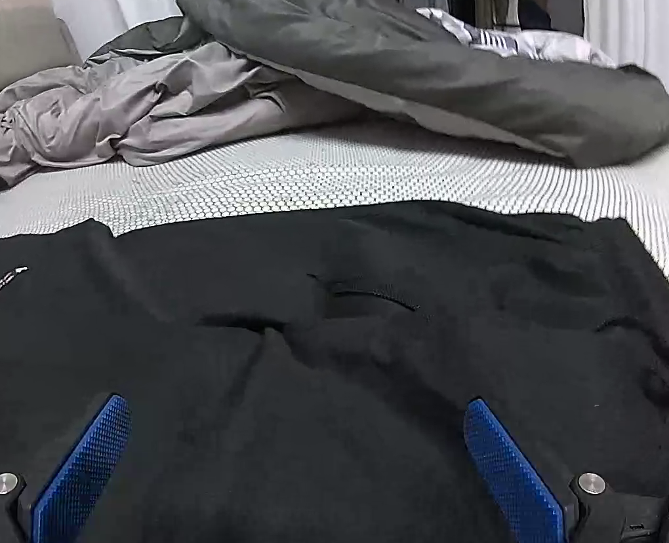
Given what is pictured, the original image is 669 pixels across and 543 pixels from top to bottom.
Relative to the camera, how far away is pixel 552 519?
6.2 centimetres

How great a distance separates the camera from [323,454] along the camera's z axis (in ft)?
0.51

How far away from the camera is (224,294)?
32.4cm

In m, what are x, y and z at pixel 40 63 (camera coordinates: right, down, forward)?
(-1.335, -0.998, 1.350)

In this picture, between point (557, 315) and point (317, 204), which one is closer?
point (557, 315)

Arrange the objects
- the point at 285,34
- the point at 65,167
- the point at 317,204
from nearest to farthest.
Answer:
the point at 317,204, the point at 285,34, the point at 65,167

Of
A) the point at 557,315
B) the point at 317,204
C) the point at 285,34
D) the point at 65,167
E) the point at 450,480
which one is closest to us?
the point at 450,480

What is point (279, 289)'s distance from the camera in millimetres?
321

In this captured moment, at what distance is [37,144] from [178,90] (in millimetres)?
392

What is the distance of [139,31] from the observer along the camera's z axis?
938 mm

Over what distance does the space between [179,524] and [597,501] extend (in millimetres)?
149

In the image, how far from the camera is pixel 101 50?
95.4cm

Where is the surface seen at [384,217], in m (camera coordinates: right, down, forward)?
(0.049, -0.052, 0.395)

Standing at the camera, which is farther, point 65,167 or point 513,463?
point 65,167

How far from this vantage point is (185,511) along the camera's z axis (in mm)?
139

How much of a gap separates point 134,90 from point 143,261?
1.654ft

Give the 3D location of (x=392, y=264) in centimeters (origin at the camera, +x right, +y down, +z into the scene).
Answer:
(4.8, -0.5, 33.4)

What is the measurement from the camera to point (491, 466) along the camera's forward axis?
95mm

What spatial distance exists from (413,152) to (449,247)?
31.2cm

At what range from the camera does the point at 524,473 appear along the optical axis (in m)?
0.08

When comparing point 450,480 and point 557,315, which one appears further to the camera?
point 557,315

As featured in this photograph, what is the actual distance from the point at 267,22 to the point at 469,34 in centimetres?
81.8

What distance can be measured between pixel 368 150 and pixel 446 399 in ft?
1.74
